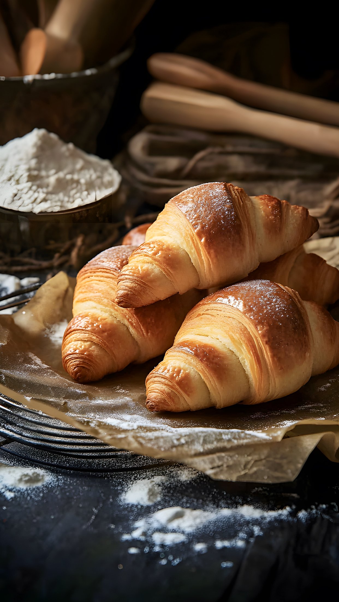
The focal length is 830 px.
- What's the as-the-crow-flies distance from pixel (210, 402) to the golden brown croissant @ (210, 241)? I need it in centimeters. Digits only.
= 10.2
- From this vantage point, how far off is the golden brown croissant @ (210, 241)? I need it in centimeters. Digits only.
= 53.0
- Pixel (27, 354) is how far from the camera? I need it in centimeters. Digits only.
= 58.6
